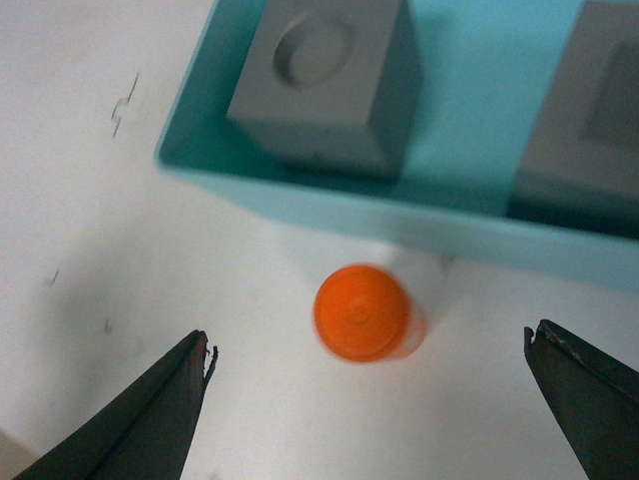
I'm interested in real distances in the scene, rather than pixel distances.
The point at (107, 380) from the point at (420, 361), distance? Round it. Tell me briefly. The distance is about 0.24 meters.
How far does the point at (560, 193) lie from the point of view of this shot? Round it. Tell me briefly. I'd estimate 0.18 meters.
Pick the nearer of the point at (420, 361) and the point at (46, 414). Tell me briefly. The point at (420, 361), I think.
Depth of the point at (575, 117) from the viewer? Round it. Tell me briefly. That's 0.17 meters.
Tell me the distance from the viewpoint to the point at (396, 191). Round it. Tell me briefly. Roughly 0.28 meters from the viewpoint.
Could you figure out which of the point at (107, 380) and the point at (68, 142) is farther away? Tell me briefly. The point at (68, 142), I'd say.
